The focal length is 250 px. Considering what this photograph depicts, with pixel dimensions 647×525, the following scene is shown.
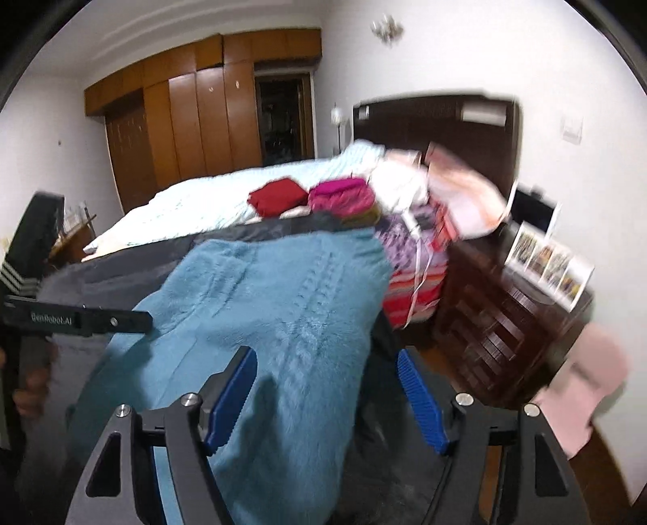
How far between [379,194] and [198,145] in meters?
2.789

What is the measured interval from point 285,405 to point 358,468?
83 millimetres

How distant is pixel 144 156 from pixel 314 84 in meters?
2.811

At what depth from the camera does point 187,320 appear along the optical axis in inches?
7.32

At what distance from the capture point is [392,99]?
1432 millimetres

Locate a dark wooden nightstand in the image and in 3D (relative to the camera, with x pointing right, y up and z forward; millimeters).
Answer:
[505, 323], at (589, -128, 660)

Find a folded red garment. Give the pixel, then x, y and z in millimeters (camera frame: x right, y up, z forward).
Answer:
[277, 196], at (-232, 413, 1111)

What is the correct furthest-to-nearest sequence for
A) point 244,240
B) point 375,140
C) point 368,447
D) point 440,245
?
point 375,140 → point 440,245 → point 244,240 → point 368,447

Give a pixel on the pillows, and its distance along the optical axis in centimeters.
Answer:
[457,190], 94.3 centimeters

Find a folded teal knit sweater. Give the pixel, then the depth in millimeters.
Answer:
[283, 291], 203 millimeters

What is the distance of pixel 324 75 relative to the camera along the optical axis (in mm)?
2533

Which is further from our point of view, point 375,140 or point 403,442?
point 375,140

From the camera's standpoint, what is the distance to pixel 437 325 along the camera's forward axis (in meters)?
1.050

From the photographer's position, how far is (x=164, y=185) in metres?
2.706

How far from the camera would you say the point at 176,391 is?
13.2 cm

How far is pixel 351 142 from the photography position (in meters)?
2.344

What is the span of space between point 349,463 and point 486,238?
0.987 metres

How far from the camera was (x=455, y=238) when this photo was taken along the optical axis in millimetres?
876

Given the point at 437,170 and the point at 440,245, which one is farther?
the point at 437,170

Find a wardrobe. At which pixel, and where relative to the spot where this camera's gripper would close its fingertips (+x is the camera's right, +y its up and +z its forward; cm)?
[182,121], offset (-187.9, 215.9, 219.8)

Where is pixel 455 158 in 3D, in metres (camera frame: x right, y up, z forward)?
(0.677, 0.663, 1.063)

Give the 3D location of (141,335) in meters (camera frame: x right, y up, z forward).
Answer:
(-0.159, -0.044, 0.168)
